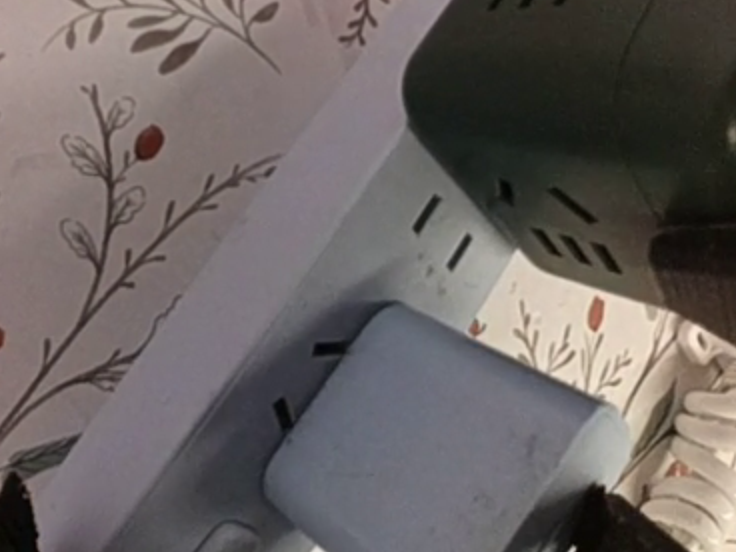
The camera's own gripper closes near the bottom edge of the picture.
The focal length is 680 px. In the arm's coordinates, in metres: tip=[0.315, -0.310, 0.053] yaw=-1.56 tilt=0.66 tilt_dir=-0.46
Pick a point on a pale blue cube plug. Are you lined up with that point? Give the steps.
Pale blue cube plug: pixel (441, 495)
Where the gripper would land if lowered straight down: (306, 540)
Offset right in the image ≈ 0.014 m
Offset up in the image ≈ 0.010 m
Image right, in the arm's axes = (cos(yaw), sin(yaw)) = (cos(-1.56), sin(-1.56)) = (0.011, -1.000)
Image up, in the arm's axes = (-sin(yaw), cos(yaw)) = (1.000, 0.011)
Move = offset right * image right + offset up * image up = 0.014 * (0.011, -1.000) + 0.010 * (1.000, 0.011) = (0.010, -0.014) m
New position = tip + move = (0.315, -0.310) + (0.010, -0.014) = (0.325, -0.324) m
Distance to move = sqrt(0.010^2 + (-0.014)^2) = 0.017 m
Lined up (within 0.02 m)? 0.017 < 0.02, so yes
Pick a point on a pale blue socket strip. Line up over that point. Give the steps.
Pale blue socket strip: pixel (211, 425)
Where the gripper would land if lowered straight down: (306, 540)
Offset right in the image ≈ -0.013 m
Offset up in the image ≈ 0.017 m
Image right, in the arm's axes = (cos(yaw), sin(yaw)) = (cos(-1.56), sin(-1.56)) = (0.011, -1.000)
Image up, in the arm's axes = (-sin(yaw), cos(yaw)) = (1.000, 0.011)
Move = offset right * image right + offset up * image up = -0.013 * (0.011, -1.000) + 0.017 * (1.000, 0.011) = (0.017, 0.013) m
New position = tip + move = (0.315, -0.310) + (0.017, 0.013) = (0.332, -0.297) m
Distance to move = sqrt(0.017^2 + 0.013^2) = 0.021 m
Lined up before the move (within 0.02 m)? 0.021 >= 0.02, so no
